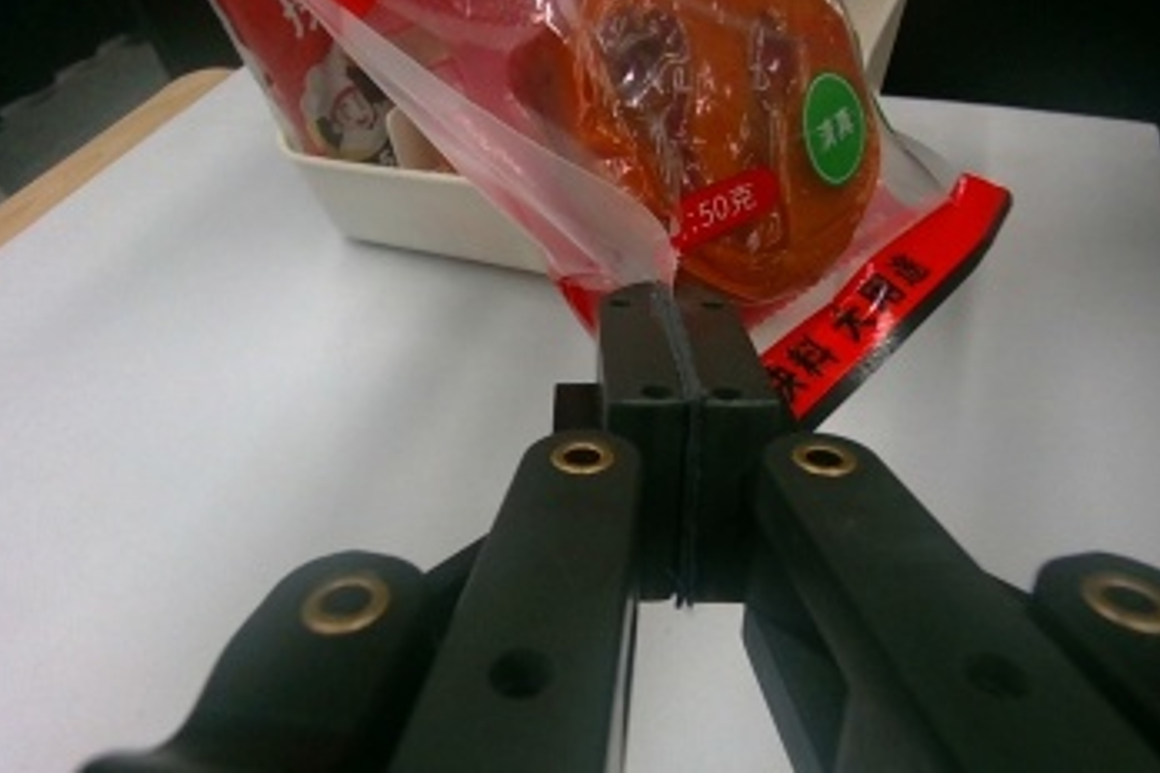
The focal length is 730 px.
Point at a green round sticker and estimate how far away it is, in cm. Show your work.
Position in the image: (835, 128)
Edge pixels: (835, 74), (835, 184)
Apparent size = 184 - 74 = 110 px
Actual size ≈ 2.0 cm
Depth = focal length × actual size / apparent size = 730 × 2.0 / 110 = 13.3 cm
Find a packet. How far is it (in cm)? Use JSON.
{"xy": [645, 101], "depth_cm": 13.1}
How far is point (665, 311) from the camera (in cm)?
11.1
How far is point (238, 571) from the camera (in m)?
0.224
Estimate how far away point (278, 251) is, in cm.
32.9
